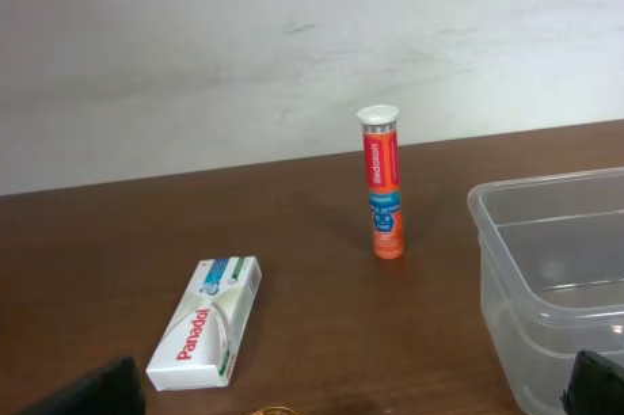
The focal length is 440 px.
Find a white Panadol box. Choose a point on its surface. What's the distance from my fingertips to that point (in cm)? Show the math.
Where the fingertips would meet: at (354, 378), depth ≈ 9.5 cm
White Panadol box: at (190, 364), depth ≈ 29.2 cm
Forward = object depth - fingertip depth = 29.2 - 9.5 = 19.7 cm
Right of the fingertips ≈ -11.1 cm
Down from the fingertips ≈ 6.1 cm
Straight-line distance = √(forward² + right² + down²) = √(19.7² + (-11.1)² + 6.1²) = 23.4 cm
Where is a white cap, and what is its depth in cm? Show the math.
Location: (377, 114)
Opposite edges: (357, 115), (396, 115)
Size in the image = 396 - 357 = 39 px
Physical size ≈ 3.0 cm
Depth = focal length × physical size / size in the image = 440 × 3.0 / 39 = 33.8 cm
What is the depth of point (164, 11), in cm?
51.9
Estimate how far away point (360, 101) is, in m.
0.59
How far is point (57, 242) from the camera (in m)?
0.50
